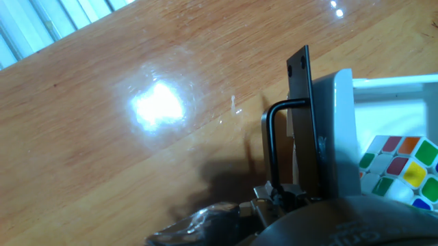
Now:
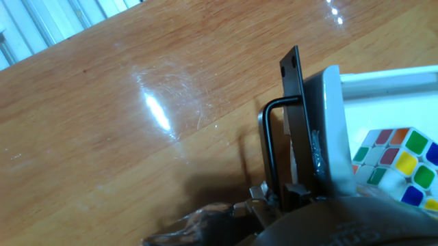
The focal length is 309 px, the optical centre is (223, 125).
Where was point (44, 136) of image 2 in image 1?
[15, 152]
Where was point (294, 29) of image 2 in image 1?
[272, 36]
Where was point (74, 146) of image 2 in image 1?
[46, 162]
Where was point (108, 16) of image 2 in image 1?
[78, 27]
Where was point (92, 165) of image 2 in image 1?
[65, 181]
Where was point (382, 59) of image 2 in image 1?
[365, 65]
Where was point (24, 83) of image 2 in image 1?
out of view
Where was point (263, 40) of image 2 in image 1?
[240, 48]
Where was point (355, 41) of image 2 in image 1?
[337, 47]
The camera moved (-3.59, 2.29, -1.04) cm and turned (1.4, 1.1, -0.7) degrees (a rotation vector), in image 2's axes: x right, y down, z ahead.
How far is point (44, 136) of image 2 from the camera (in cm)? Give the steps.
Same point in image 1: (15, 152)
Lens distortion: small
Corrected for the turn = (15, 152) rotated by (-1.4, -1.1, 0.7) degrees = (5, 157)
Disparity in x = 5 - 44 = -39 px
Pixels from centre = 5 - 223 = -218 px
Depth = (focal length * move right - pixels from centre * move ahead) / disparity = (309 * (-3.59) - (-218) * (-1.04)) / (-39) = (-1109.31 - 226.72) / (-39) = -1336.03 / (-39) = 34.3 cm
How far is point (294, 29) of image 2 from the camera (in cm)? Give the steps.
Same point in image 1: (272, 36)
Lens distortion: small
Corrected for the turn = (272, 36) rotated by (-1.4, -1.1, 0.7) degrees = (267, 45)
Disparity in x = 267 - 294 = -27 px
Pixels from centre = 267 - 223 = 44 px
Depth = (focal length * move right - pixels from centre * move ahead) / disparity = (309 * (-3.59) - 44 * (-1.04)) / (-27) = (-1109.31 - (-45.76)) / (-27) = -1063.55 / (-27) = 39.4 cm
